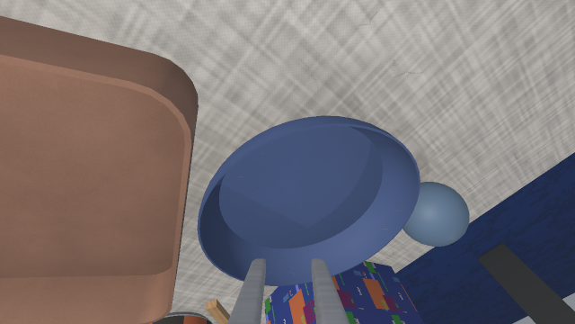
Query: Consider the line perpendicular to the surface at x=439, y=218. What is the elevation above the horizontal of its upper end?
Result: 41°.
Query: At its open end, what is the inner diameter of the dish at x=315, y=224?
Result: 121mm.
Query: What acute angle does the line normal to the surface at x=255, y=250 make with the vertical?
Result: 52°.
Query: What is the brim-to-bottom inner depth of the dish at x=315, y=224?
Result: 22mm.
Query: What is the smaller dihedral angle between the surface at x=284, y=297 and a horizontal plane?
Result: 90°.
